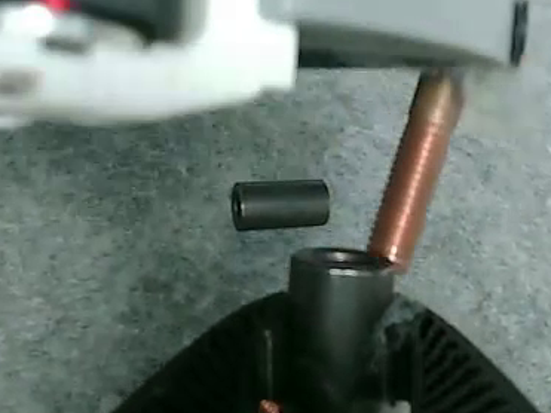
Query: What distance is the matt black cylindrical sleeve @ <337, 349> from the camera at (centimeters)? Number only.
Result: 11.6
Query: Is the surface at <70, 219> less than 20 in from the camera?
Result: yes
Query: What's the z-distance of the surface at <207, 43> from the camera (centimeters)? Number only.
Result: 7.1
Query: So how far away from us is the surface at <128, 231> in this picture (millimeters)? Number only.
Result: 235
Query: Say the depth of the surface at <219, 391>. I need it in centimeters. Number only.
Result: 10.1
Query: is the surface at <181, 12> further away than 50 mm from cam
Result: yes
